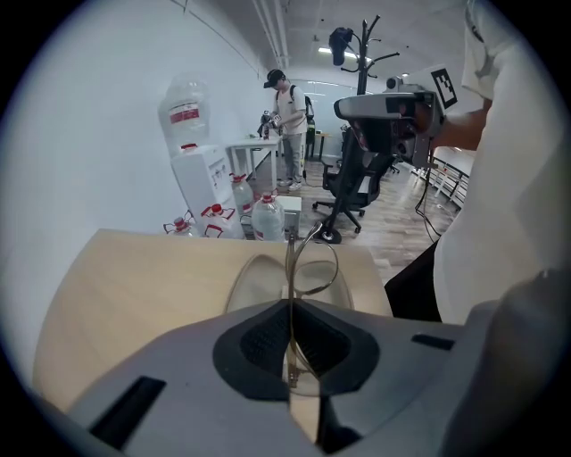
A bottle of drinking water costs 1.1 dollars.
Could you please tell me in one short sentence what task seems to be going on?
The gripper seems to be handling a thin, looped object above a table.
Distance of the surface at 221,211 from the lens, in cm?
83.1 centimeters.
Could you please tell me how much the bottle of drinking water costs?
1.1 dollars
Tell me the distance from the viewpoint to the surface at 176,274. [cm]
20.5 centimeters.
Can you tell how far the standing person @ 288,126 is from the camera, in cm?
150.4 centimeters.
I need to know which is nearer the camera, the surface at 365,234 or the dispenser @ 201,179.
The dispenser @ 201,179.
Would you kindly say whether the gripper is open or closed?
Mostly closed, around a thin object
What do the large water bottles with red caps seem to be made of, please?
Clear plastic
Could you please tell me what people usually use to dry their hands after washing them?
A towel
